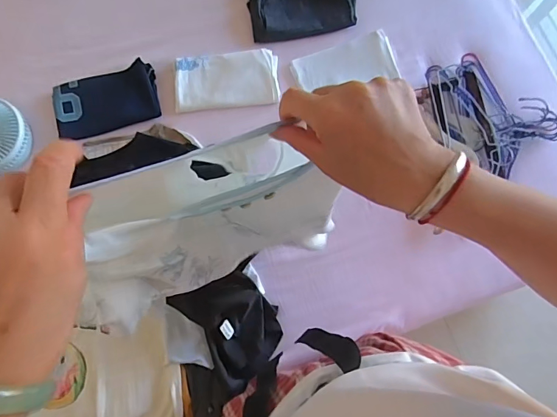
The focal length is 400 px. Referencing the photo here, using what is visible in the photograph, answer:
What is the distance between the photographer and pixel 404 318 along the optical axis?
0.874 metres

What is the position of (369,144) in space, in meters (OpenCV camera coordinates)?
(0.060, -0.043, 0.265)

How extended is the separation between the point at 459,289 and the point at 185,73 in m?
0.808

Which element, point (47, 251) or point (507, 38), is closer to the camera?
point (47, 251)

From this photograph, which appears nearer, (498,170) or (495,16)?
(498,170)

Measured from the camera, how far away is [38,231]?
0.613 feet

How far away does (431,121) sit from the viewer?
3.008 ft

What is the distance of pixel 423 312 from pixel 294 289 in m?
0.290

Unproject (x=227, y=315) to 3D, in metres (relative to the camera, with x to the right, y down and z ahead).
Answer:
(-0.104, 0.222, 0.825)

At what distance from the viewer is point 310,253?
2.926ft

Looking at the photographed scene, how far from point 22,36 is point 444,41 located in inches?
42.64

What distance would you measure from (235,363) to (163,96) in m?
0.639

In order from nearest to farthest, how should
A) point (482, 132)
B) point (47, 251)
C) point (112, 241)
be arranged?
1. point (47, 251)
2. point (112, 241)
3. point (482, 132)

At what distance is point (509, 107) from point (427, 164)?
83.8cm

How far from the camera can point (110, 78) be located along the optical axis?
0.959 metres

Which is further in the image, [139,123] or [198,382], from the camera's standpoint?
[139,123]

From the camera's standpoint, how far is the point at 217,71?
3.163ft

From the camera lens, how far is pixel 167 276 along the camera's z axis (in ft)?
1.568

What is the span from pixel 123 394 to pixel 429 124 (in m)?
0.877

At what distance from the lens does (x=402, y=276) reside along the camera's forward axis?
0.861m

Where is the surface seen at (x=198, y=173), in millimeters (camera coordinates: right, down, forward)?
(-118, -52, 593)

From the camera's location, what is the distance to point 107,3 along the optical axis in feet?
3.411

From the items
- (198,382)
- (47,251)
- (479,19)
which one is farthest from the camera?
(479,19)
